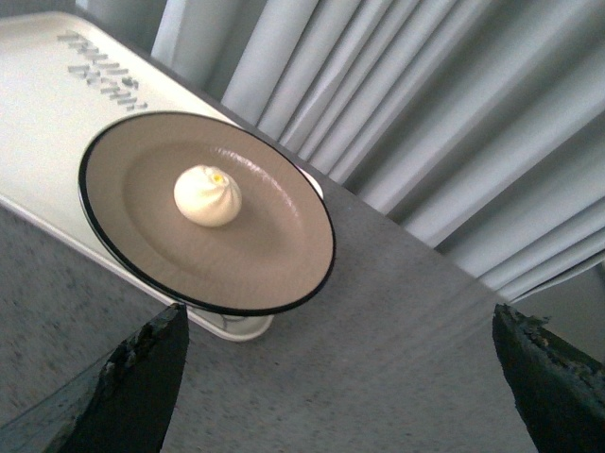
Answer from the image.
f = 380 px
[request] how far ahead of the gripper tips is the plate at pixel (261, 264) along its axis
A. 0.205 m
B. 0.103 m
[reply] A. 0.205 m
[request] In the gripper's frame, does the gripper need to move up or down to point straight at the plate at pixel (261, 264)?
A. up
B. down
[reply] B. down
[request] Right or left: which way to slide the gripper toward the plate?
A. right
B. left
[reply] B. left
